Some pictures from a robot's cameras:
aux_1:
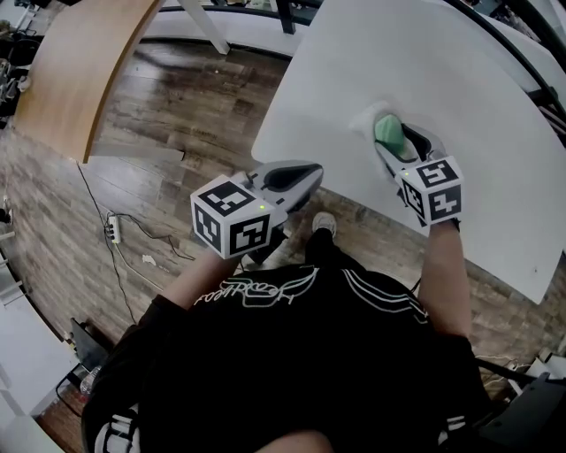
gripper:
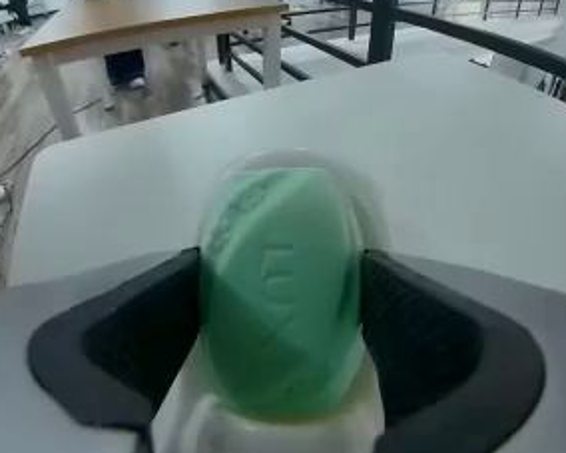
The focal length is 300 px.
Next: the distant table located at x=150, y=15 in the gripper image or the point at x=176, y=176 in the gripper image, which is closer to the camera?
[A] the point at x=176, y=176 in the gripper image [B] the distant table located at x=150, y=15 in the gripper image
A
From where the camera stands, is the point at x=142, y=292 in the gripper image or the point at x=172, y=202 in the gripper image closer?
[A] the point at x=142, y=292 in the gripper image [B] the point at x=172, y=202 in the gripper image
A
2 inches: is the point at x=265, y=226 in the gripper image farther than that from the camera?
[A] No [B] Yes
B
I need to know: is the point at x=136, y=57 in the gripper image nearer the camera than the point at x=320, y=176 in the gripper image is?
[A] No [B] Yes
A
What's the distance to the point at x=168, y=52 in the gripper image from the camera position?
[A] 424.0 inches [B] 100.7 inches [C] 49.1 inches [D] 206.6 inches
B
